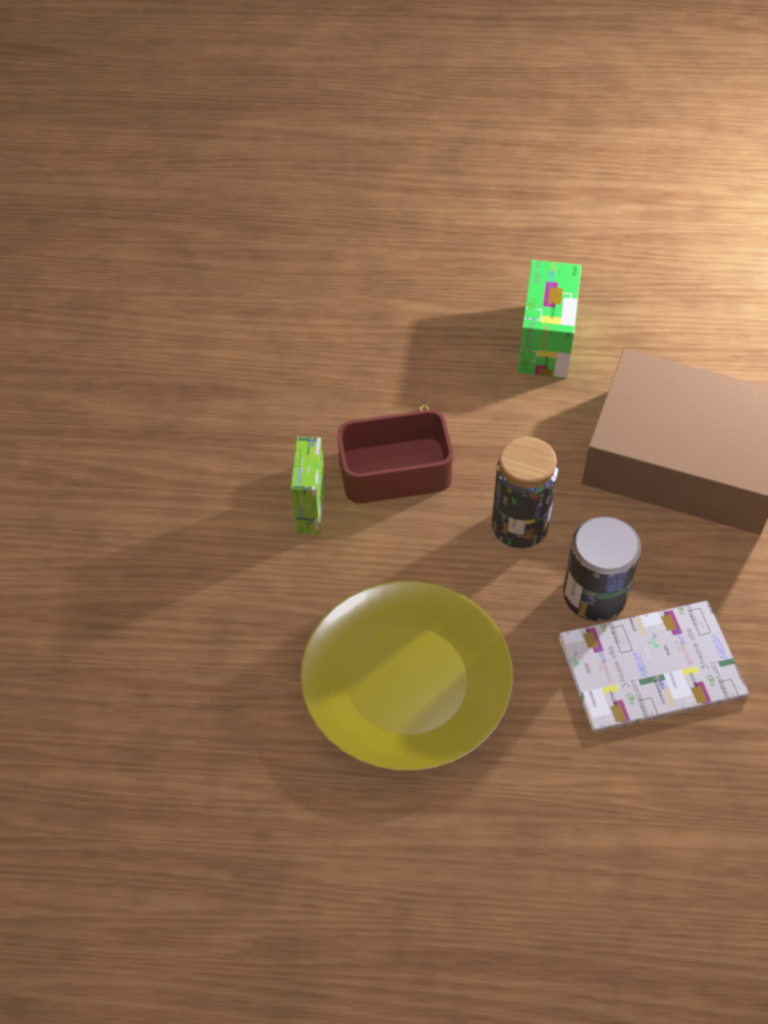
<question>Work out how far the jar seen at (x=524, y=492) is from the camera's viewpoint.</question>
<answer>1.43 m</answer>
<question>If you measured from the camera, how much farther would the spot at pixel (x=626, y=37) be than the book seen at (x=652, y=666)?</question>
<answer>0.65 m</answer>
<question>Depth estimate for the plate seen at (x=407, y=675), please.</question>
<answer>1.43 m</answer>
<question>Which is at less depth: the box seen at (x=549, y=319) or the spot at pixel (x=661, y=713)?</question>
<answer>the spot at pixel (x=661, y=713)</answer>
